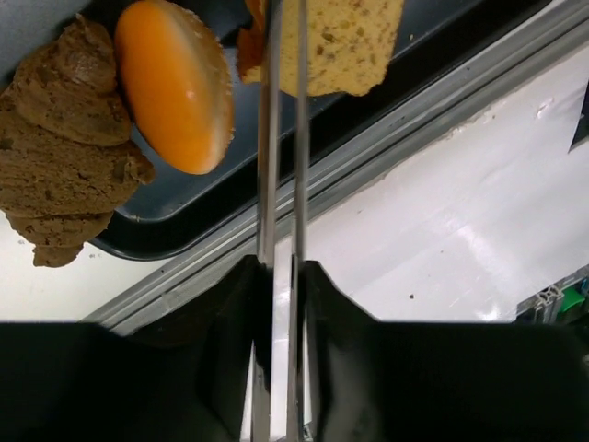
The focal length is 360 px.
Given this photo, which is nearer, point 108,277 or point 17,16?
point 17,16

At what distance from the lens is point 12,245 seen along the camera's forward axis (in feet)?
0.749

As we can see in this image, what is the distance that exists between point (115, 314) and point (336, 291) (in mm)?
265

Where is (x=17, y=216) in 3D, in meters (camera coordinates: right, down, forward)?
(-0.123, -0.003, 0.159)

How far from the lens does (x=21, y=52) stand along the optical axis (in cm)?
16.4

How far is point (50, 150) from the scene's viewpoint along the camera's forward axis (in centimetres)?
14.5

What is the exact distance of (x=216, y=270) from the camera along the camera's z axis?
0.314 m

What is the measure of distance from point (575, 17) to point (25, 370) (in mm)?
366

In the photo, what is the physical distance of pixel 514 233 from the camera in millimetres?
455

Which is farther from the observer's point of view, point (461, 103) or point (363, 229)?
point (363, 229)

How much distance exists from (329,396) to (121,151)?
149 mm

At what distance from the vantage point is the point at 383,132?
0.871ft

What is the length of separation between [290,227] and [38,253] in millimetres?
176

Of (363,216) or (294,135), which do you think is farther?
(363,216)

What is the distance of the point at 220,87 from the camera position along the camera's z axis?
0.545 ft

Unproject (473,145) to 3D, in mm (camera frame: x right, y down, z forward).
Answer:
(153, -68, 307)

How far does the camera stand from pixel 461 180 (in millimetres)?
335

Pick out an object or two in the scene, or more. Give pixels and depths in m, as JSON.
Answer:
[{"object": "brown croissant", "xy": [64, 157], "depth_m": 0.149}, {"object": "metal rail", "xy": [386, 147], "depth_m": 0.281}, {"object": "orange bun", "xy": [175, 87], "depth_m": 0.150}, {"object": "seeded bread slice", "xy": [345, 41], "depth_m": 0.188}]
